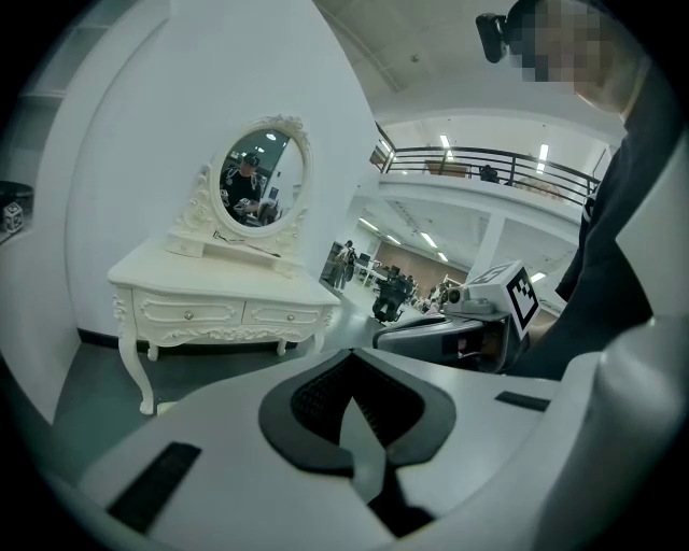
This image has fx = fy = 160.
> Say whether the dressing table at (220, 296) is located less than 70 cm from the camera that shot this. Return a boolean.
true
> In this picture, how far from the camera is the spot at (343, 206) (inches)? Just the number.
46.4
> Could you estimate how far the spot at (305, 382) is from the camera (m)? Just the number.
0.067
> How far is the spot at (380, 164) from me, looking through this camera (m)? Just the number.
3.484
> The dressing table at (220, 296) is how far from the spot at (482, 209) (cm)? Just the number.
306.0
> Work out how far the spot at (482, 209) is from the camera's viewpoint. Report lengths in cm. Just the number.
192.8
